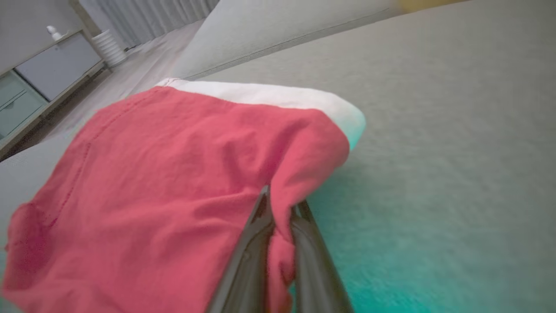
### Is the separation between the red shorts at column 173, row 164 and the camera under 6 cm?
No

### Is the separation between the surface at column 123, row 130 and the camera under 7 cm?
No

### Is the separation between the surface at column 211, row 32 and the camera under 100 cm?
Yes

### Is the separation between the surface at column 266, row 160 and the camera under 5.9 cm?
No

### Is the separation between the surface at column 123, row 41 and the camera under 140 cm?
No

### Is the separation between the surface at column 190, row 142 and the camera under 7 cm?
No

